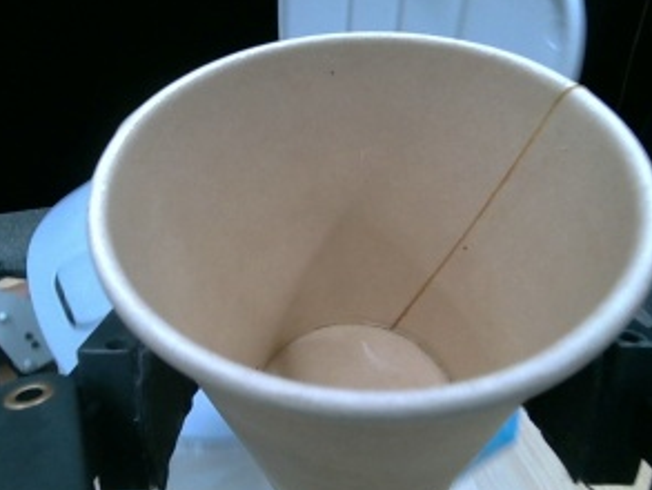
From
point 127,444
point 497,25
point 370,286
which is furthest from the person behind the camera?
point 497,25

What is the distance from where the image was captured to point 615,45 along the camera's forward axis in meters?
1.259

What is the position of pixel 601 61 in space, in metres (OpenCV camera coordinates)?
(0.722, -0.481, 1.294)

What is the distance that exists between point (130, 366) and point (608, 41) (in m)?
1.502

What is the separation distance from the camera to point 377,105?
9.9 centimetres

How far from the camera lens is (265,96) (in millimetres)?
92

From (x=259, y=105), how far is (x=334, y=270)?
2.42 inches

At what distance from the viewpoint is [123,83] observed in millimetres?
1212

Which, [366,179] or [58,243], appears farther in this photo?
[58,243]

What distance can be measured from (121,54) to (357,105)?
4.127ft

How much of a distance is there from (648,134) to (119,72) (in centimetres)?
142.6

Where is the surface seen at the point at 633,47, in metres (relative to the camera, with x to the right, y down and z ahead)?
(0.772, -0.496, 1.246)

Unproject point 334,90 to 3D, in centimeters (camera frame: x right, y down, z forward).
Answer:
(0.2, -3.1, 9.6)

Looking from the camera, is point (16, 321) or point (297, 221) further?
point (16, 321)

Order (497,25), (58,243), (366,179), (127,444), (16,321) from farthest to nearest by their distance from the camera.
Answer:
(16,321), (58,243), (497,25), (366,179), (127,444)

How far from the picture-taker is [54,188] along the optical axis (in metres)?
1.354

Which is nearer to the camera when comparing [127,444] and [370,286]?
[127,444]

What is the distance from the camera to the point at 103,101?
1.226 meters

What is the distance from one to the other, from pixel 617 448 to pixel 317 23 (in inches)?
9.09

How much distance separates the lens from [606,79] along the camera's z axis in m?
1.320

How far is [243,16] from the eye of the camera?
119.0 centimetres

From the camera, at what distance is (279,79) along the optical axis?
0.300 feet

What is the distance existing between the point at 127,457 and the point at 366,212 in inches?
3.11
